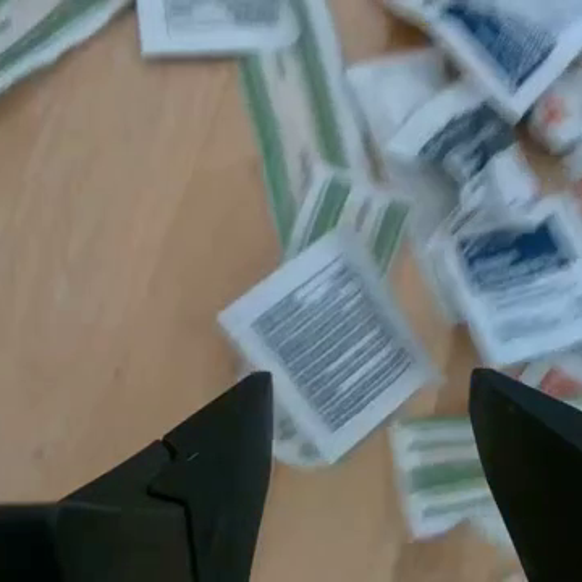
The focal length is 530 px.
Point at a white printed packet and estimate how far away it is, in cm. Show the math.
Position in the image: (188, 26)
Endpoints: (139, 28), (298, 28)
Span in pixels = 298 - 139 = 159 px
Physical span ≈ 4.9 cm
Distance = focal length * physical span / span in pixels = 530 * 4.9 / 159 = 16.3 cm
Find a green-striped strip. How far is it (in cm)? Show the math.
Position in the image: (253, 80)
Endpoints: (249, 59), (290, 235)
Span in pixels = sqrt((290 - 249)^2 + (235 - 59)^2) = 181 px
Physical span ≈ 5.9 cm
Distance = focal length * physical span / span in pixels = 530 * 5.9 / 181 = 17.3 cm
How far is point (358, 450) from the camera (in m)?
0.158
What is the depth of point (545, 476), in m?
0.077
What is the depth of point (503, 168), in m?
0.165
